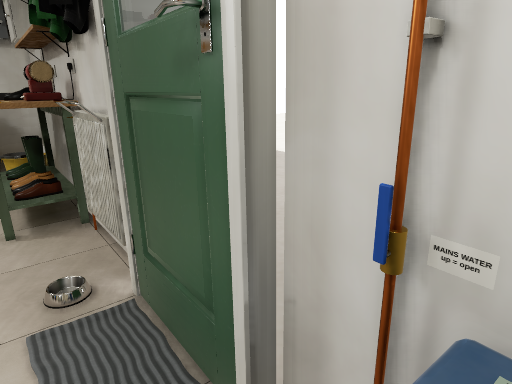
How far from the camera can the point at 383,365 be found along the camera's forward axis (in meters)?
0.581

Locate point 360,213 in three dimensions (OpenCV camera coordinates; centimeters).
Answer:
(18.5, 3.8, 61.3)

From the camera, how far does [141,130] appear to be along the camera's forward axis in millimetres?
1117

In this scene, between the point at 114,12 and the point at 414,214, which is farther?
the point at 114,12

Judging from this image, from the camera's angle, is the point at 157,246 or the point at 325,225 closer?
the point at 325,225

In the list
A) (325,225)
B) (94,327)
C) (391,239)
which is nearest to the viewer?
(391,239)

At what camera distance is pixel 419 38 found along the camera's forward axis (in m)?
0.433

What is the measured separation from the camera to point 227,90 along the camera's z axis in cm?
65.8

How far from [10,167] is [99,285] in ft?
7.667

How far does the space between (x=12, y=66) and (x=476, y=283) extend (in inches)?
169.96

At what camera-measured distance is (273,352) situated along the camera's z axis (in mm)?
910

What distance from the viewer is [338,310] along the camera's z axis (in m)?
0.703

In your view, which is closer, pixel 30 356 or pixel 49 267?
pixel 30 356

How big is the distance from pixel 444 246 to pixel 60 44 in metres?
2.597

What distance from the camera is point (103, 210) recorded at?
1.786m

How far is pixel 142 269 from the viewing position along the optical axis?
55.09 inches

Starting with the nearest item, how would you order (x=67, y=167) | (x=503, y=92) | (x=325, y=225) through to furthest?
(x=503, y=92) → (x=325, y=225) → (x=67, y=167)

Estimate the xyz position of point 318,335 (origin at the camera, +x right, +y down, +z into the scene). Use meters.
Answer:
(0.139, 0.319, 0.768)

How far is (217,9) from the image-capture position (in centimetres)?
65.9

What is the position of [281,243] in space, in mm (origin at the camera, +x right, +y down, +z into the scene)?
(146, 295, 1980)

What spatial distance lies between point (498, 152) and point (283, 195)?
2426mm

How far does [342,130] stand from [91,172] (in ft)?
5.249

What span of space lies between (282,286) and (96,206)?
110.8 cm
